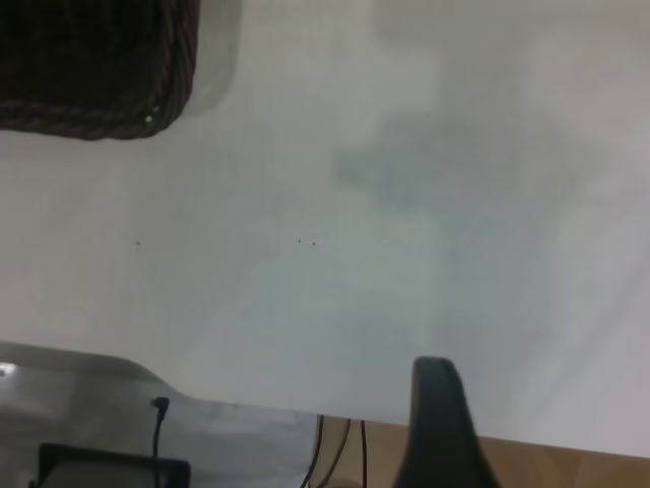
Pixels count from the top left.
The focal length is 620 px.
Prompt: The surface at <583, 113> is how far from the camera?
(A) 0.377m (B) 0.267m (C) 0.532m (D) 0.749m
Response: (A)

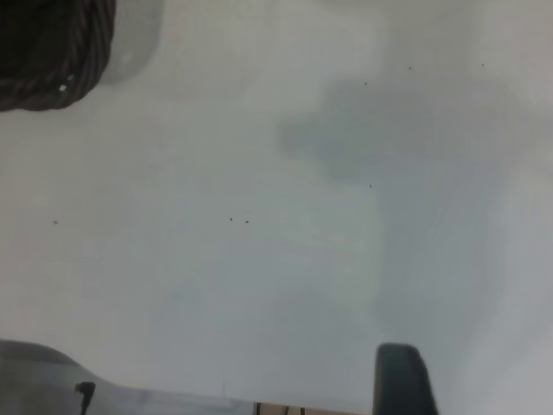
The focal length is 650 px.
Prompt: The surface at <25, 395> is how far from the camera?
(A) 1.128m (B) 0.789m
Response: (B)

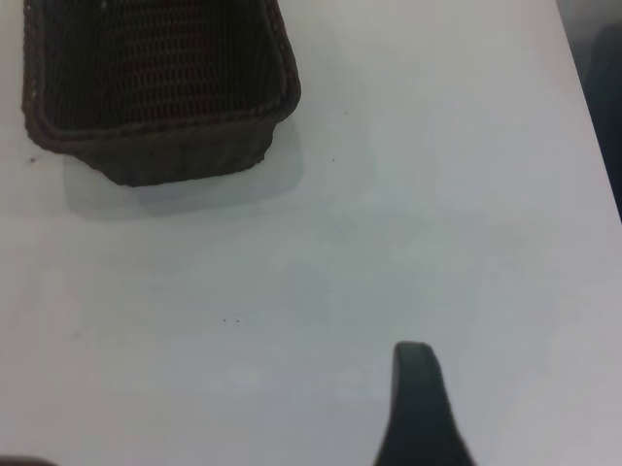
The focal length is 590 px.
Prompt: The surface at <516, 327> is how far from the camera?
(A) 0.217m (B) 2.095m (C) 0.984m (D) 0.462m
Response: (D)

